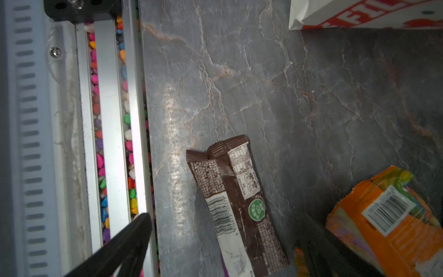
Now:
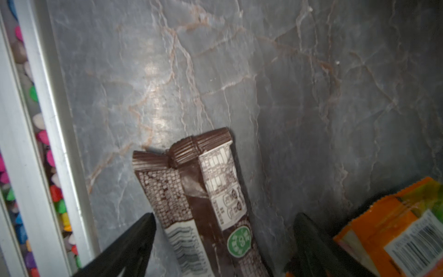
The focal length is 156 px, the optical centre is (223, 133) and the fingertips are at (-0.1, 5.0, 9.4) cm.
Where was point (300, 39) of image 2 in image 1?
[286, 79]
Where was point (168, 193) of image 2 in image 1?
[209, 174]
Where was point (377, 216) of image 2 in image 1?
[357, 194]
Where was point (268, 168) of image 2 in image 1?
[274, 162]
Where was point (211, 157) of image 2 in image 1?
[236, 151]
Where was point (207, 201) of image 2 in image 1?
[234, 178]
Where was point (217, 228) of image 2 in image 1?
[241, 197]
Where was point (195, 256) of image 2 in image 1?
[227, 218]
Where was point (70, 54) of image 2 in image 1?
[153, 95]
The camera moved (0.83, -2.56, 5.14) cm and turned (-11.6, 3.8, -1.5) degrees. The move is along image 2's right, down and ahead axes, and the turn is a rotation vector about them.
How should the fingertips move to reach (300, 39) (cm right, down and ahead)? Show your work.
Match in image 1: (286, 79)
Lens distortion: small
With the camera's turn undone = (286, 79) rotated by (11.6, -3.8, 1.5) degrees = (282, 44)
Parallax in x = 282 − 300 = -18 px
Pixels from centre = 282 − 223 = 59 px
Depth = (focal length × move right − pixels from centre × move ahead) ÷ parallax = (156 × 0.83 − 59 × 5.14) ÷ (-18) = (129.48 − 303.26) ÷ (-18) = -173.78 ÷ (-18) = 9.7 cm
Right of the camera ≈ 4.7 cm
Down from the camera ≈ -5.5 cm
Offset = (right, down, depth) − fingertips = (4.7, -5.5, 9.7) − (-0.1, 5.0, 9.4) = (4.8, -10.5, 0.3) cm
Between the fingers? no
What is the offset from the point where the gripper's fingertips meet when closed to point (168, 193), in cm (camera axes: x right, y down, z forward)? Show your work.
Match in image 1: (209, 174)
Lens distortion: small
With the camera's turn undone = (209, 174) rotated by (11.6, -3.8, 1.5) degrees = (198, 141)
Parallax in y = 141 − 193 = -52 px
Pixels from centre = 141 − 133 = 8 px
Depth = (focal length × move down − pixels from centre × move ahead) ÷ parallax = (156 × (-2.56) − 8 × 5.14) ÷ (-52) = (-399.36 − 41.12) ÷ (-52) = -440.48 ÷ (-52) = 8.5 cm
Right of the camera ≈ -3.0 cm
Down from the camera ≈ 3.1 cm
Offset = (right, down, depth) − fingertips = (-3.0, 3.1, 8.5) − (-0.1, 5.0, 9.4) = (-2.9, -1.9, -0.9) cm
Between the fingers? no
